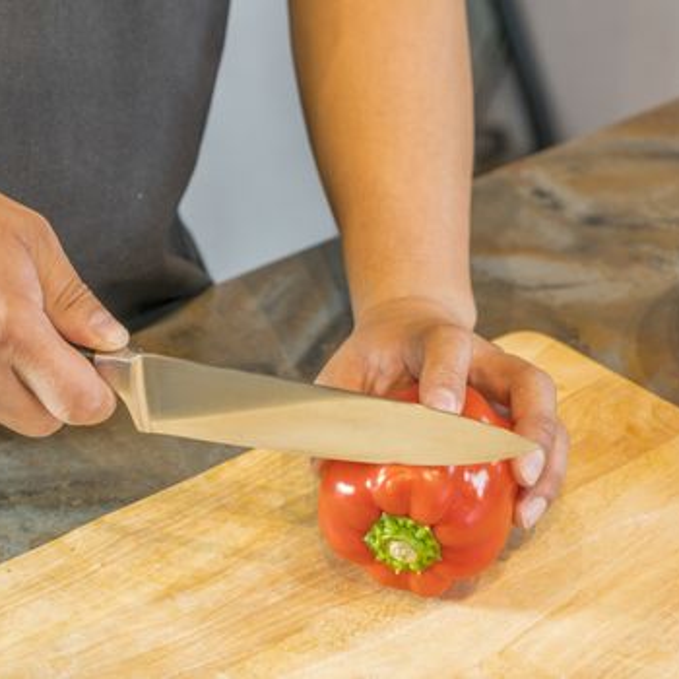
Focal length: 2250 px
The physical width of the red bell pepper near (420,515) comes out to 8.7 cm.
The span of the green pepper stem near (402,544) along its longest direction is 3.5 cm.
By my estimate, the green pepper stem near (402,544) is 99.8 cm from the camera.
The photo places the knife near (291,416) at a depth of 99.5 cm.
